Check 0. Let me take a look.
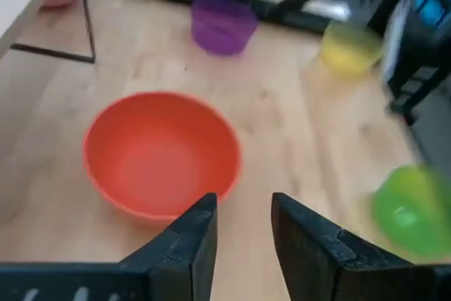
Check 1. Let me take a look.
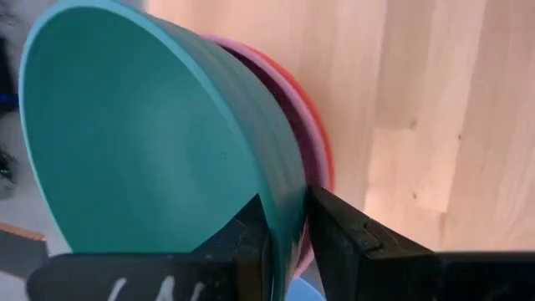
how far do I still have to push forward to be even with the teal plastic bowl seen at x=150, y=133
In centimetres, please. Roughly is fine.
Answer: 6
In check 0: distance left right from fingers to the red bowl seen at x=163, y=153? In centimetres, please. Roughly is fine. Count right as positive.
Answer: -8
